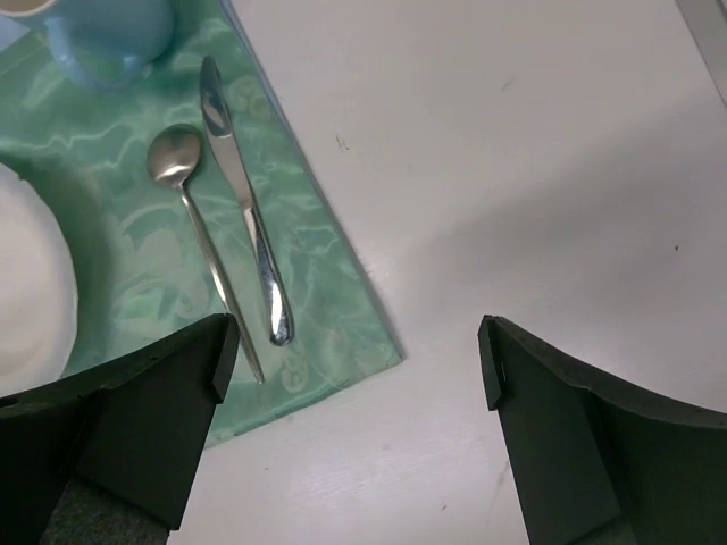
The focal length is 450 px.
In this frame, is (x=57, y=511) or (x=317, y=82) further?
(x=317, y=82)

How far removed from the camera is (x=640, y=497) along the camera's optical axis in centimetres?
6.4

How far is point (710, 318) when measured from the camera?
28.9cm

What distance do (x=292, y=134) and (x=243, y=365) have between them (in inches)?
7.01

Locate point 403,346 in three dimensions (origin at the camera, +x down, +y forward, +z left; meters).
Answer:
(0.057, 0.325, -0.022)

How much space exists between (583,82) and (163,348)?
0.30 meters

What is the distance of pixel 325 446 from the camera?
1.124ft

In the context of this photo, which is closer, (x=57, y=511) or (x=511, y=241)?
(x=57, y=511)

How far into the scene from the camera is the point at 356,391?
0.34m

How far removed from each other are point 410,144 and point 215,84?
0.15 meters

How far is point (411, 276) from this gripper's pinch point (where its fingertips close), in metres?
0.17

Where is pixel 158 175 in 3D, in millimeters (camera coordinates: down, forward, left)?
(-71, 335, 163)

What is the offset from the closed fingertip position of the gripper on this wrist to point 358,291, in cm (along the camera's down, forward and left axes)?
(-0.3, 17.5, 0.5)

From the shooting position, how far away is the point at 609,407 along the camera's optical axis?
0.246ft

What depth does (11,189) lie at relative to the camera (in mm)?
332

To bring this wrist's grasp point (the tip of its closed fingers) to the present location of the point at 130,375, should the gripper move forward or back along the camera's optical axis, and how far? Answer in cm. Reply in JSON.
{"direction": "back", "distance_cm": 5.6}

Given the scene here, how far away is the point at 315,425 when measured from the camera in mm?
343

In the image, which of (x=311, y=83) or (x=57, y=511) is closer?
(x=57, y=511)

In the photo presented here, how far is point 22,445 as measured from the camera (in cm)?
6.4

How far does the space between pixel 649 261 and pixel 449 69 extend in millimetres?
186

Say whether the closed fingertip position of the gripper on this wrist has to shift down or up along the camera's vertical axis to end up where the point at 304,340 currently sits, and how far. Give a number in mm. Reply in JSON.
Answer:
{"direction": "down", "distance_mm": 34}

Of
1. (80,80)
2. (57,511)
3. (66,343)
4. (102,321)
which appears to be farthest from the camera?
(102,321)

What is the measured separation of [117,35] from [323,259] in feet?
0.65

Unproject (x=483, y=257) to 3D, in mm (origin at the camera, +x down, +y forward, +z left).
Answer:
(-8, 311, -76)

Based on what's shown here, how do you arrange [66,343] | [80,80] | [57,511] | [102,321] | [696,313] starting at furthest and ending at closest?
[102,321]
[66,343]
[696,313]
[80,80]
[57,511]

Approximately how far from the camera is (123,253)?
35.0cm

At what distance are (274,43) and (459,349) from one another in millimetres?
260
